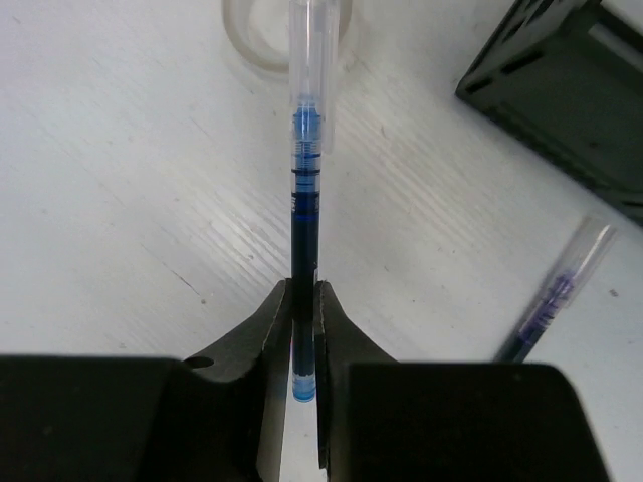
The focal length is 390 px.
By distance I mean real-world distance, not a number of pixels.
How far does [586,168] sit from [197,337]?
0.634 feet

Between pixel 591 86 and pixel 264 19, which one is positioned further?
pixel 264 19

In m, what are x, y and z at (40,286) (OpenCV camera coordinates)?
(-0.145, 0.021, 0.201)

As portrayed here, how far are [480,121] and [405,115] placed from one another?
34 millimetres

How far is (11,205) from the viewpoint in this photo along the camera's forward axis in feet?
0.63

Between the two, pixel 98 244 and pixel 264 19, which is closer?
pixel 264 19

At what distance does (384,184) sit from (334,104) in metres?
0.04

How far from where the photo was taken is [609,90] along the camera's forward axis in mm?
99

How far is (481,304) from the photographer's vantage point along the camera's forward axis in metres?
0.19

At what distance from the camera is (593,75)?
9.7 cm

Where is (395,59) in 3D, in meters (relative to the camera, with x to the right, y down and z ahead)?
(0.032, -0.082, 0.171)

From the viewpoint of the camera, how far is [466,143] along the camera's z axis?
0.581ft

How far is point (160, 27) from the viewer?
172mm

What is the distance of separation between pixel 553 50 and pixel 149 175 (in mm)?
167

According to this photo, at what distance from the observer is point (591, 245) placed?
0.602 feet

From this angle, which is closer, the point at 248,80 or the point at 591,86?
the point at 591,86

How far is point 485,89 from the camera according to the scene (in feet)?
0.48
